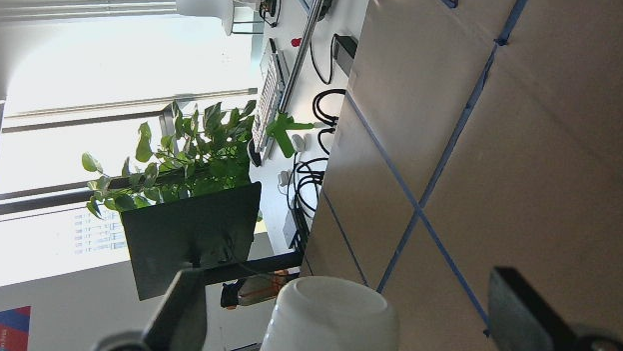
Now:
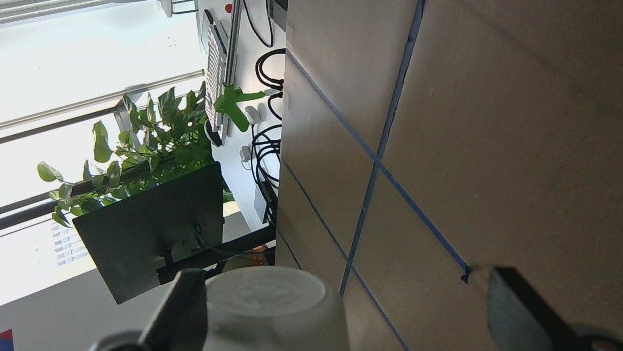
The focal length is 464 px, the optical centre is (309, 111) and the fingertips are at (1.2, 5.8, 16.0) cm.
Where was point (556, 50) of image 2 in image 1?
[601, 141]
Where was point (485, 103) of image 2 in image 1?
[529, 175]
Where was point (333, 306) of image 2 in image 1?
[392, 316]
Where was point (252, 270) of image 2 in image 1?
[326, 279]
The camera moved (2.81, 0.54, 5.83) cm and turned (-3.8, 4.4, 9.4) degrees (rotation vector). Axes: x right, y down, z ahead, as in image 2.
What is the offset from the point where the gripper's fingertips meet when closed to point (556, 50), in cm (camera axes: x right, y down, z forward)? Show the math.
In image 1: (601, 141)
Lens distortion: small, but the parallax is too slight for a reliable depth
Depth ~ 30.5 cm
Right of the camera = (x - centre x) * depth / focal length = (556 - 309) * 30.5 / 464 = 16.2 cm
Down from the camera = (y - centre y) * depth / focal length = (50 - 111) * 30.5 / 464 = -4.0 cm
From the fingertips = (right, down, depth) - fingertips = (16.2, -4.0, 30.5) - (1.2, 5.8, 16.0) = (15.0, -9.8, 14.5) cm
Between the fingers? no
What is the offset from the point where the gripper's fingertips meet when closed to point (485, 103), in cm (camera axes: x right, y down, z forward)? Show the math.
In image 1: (529, 175)
Lens distortion: small
Without the rotation = (529, 175) rotated by (3.8, -4.4, -9.4) degrees = (491, 110)
Parallax in y = 110 - 103 = 7 px, too small to triangulate
Depth ~ 37.4 cm
Right of the camera = (x - centre x) * depth / focal length = (485 - 309) * 37.4 / 464 = 14.2 cm
Down from the camera = (y - centre y) * depth / focal length = (103 - 111) * 37.4 / 464 = -0.6 cm
From the fingertips = (right, down, depth) - fingertips = (14.2, -0.6, 37.4) - (1.2, 5.8, 16.0) = (13.0, -6.4, 21.4) cm
Between the fingers? no
